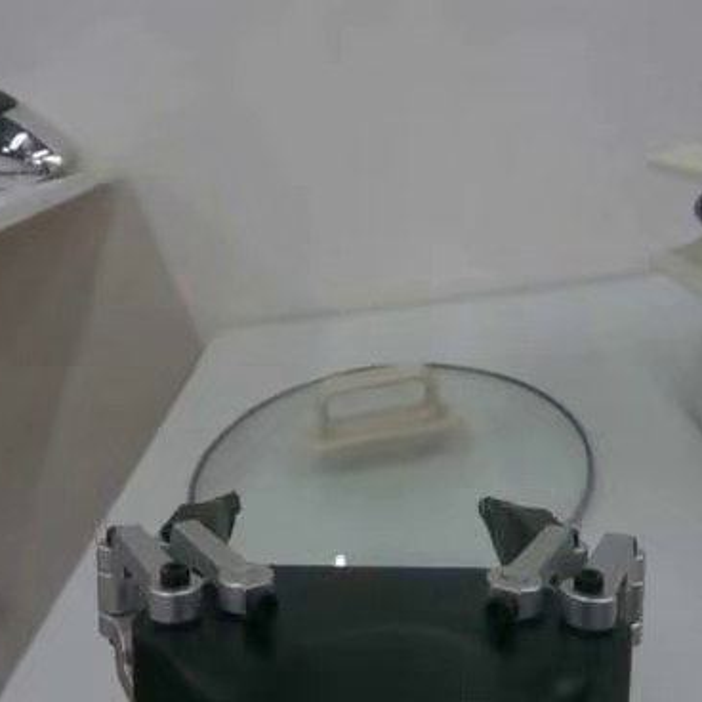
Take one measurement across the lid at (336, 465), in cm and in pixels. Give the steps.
True size ~ 28.1 cm
Edge pixels: (199, 465), (592, 465)
Size in the image = 592 - 199 = 393 px
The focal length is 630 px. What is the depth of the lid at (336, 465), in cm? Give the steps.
Depth = focal length * true size / size in the image = 630 * 28.1 / 393 = 45.0 cm
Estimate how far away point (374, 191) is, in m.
0.669
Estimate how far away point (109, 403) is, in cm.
79.9
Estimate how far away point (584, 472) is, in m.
0.405
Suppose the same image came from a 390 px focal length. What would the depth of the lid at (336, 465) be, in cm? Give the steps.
Depth = focal length * true size / size in the image = 390 * 28.1 / 393 = 27.9 cm
